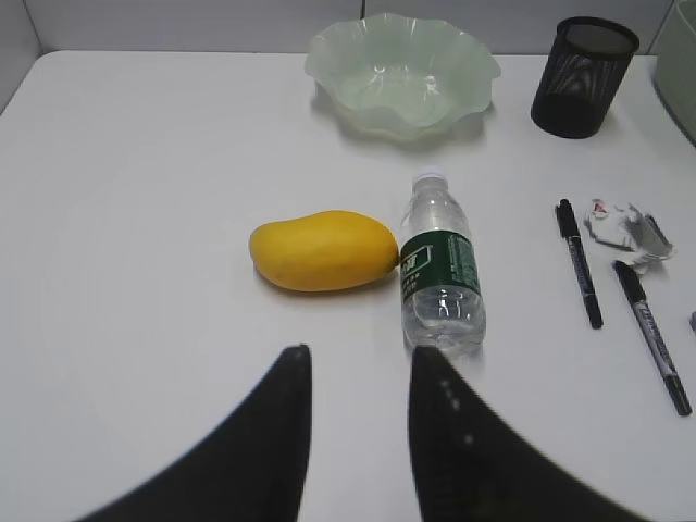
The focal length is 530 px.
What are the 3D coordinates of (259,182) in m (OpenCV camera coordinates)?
(-0.087, -0.059, 0.527)

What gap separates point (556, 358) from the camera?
411 millimetres

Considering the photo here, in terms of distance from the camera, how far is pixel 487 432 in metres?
0.082

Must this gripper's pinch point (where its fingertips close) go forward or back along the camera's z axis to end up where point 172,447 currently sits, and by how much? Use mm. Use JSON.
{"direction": "forward", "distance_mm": 232}

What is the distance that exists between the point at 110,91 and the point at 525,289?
499mm

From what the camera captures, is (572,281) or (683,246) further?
(683,246)

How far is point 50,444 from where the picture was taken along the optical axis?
34.9 cm

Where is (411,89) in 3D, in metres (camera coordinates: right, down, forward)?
(0.077, -0.184, 0.650)

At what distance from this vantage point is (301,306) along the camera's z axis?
431 millimetres

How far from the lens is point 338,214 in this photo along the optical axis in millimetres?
435

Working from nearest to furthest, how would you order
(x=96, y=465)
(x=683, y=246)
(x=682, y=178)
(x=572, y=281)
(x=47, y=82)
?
1. (x=96, y=465)
2. (x=572, y=281)
3. (x=683, y=246)
4. (x=682, y=178)
5. (x=47, y=82)

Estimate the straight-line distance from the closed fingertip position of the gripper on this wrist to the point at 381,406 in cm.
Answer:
27.1

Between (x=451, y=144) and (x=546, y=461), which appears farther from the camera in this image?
(x=451, y=144)

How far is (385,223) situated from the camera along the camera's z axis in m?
0.497

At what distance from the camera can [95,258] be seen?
1.488 feet

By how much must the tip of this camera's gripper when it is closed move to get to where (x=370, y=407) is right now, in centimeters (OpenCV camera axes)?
(1.3, 8.1, 25.7)

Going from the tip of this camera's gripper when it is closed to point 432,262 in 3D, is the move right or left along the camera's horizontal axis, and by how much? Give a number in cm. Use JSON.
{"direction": "right", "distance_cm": 6.0}

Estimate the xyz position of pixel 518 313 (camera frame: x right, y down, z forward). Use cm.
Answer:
(13.8, 5.9, 43.6)

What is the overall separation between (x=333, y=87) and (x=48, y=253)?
1.062ft

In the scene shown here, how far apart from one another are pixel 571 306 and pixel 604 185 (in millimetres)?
170

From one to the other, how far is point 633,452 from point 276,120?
0.452 metres

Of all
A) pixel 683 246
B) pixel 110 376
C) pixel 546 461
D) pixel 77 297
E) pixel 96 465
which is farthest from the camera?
pixel 683 246

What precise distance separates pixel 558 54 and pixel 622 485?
416 millimetres

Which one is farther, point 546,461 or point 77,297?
point 77,297

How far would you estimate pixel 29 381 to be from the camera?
14.87 inches

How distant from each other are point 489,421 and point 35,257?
0.463 meters

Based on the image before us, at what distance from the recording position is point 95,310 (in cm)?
41.9
